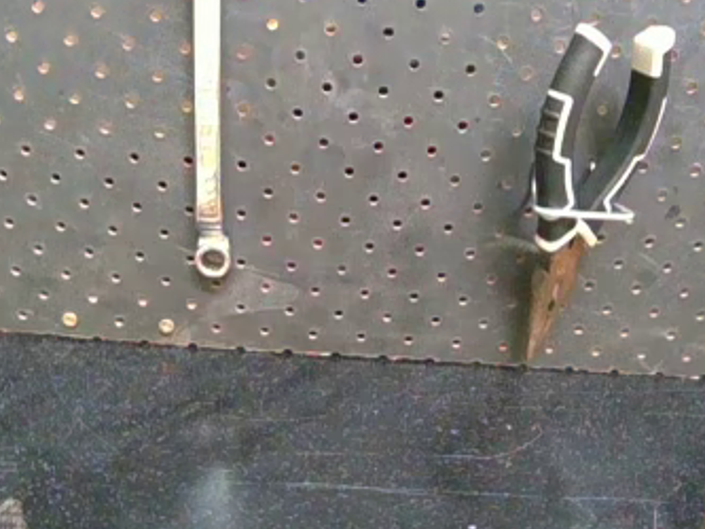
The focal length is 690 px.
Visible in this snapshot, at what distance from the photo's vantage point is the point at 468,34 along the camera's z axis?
310 millimetres

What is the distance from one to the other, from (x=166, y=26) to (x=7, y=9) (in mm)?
70

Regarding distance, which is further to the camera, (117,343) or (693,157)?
(117,343)

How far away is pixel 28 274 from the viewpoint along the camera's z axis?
357 millimetres

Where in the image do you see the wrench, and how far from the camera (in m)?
[206,92], 0.315 m

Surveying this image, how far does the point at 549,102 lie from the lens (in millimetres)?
283

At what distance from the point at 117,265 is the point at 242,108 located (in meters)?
0.107

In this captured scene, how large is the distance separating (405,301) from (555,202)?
0.098 metres

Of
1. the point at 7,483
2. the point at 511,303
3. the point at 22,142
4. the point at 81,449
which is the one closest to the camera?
the point at 7,483

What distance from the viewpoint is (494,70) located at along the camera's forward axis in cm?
31.6

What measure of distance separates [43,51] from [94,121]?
1.45 inches

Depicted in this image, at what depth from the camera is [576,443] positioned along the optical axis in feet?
1.086

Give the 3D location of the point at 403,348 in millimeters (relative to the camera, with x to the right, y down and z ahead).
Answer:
(28, 46, 375)

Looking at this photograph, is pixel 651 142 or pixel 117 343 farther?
pixel 117 343

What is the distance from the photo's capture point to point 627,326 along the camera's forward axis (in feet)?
1.217

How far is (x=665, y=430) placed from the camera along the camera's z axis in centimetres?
34.4

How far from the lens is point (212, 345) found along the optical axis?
37.5cm

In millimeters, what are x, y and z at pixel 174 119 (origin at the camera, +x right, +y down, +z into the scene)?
(-84, -68, 324)
